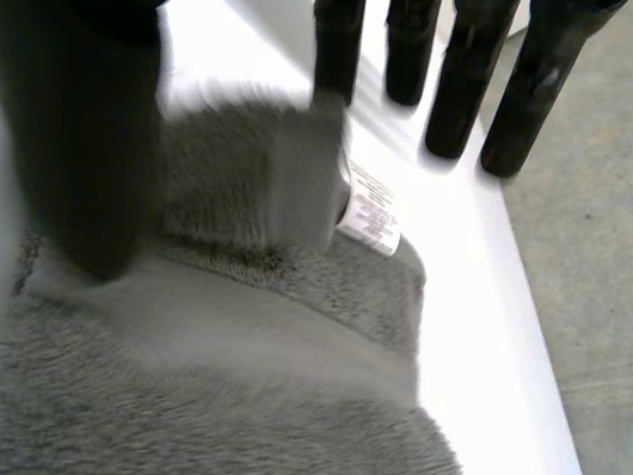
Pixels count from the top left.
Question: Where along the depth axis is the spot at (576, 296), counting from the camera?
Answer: About 60.3 centimeters.

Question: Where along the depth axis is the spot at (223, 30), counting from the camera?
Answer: About 24.9 centimeters.

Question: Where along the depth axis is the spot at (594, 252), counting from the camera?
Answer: About 60.6 centimeters.

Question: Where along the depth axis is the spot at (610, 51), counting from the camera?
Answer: About 68.3 centimeters.

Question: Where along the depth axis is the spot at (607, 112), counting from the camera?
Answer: About 65.5 centimeters.

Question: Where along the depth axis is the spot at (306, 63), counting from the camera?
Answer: About 31.0 centimeters.

